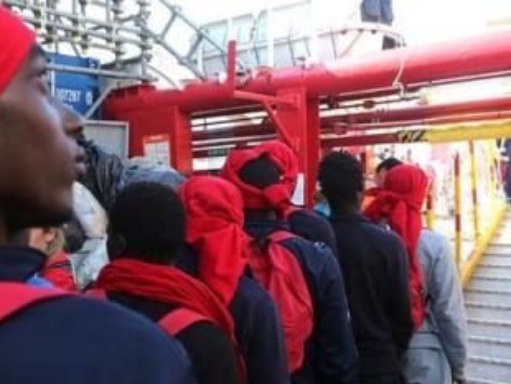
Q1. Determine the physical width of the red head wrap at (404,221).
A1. 0.7 feet

